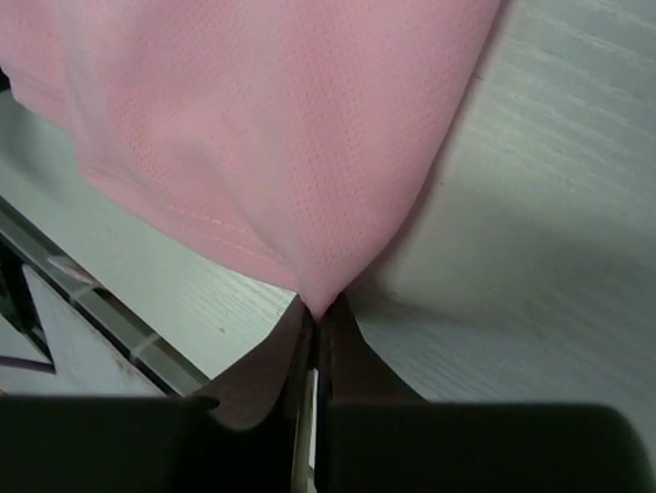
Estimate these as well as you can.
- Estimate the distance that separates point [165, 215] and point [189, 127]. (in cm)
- 3.5 cm
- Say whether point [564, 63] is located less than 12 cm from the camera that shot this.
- yes
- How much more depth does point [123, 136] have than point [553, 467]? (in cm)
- 11.4 cm
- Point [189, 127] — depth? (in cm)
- 13.4 cm
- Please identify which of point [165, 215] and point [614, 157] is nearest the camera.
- point [614, 157]
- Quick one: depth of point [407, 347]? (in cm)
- 13.8 cm
